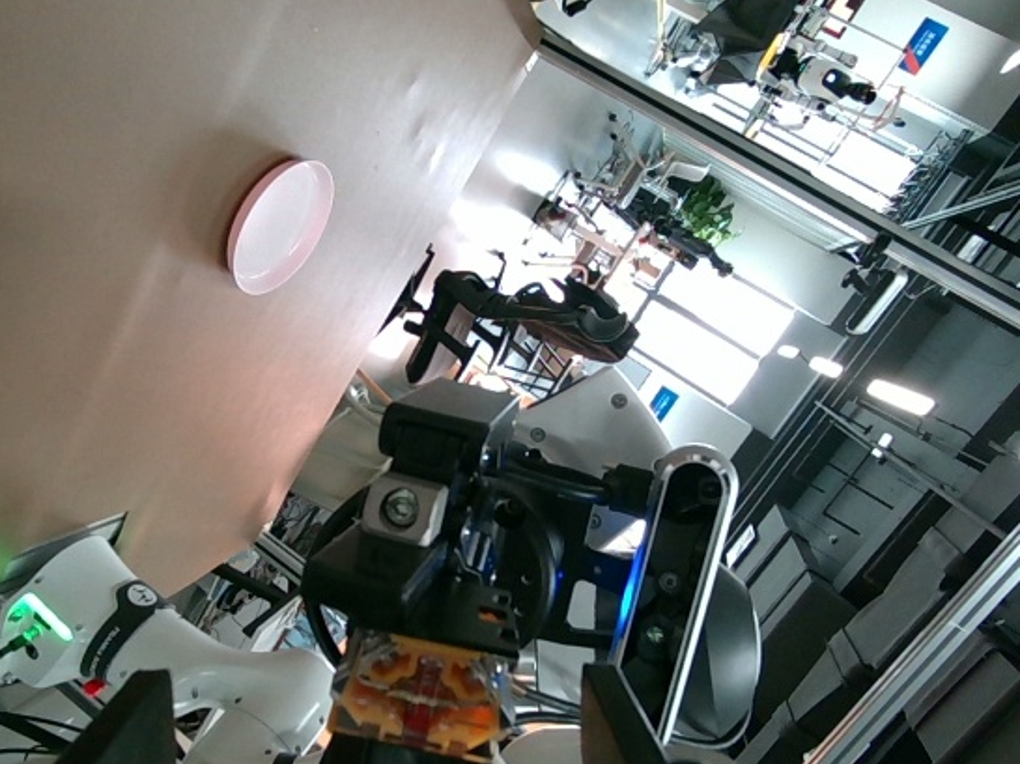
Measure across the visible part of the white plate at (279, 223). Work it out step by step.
True size ≈ 18.5 cm
Edges: (245, 292), (310, 161)
Size in pixels = √((310 - 245)² + (292 - 161)²) = 146 px
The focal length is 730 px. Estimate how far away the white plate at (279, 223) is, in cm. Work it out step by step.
Distance = focal length · true size / size in pixels = 730 · 18.5 / 146 = 92.5 cm
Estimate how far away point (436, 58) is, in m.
1.042
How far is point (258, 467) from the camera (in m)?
1.384
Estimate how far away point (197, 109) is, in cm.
68.5
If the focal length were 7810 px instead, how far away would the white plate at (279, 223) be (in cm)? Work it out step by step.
Distance = focal length · true size / size in pixels = 7810 · 18.5 / 146 = 989.6 cm
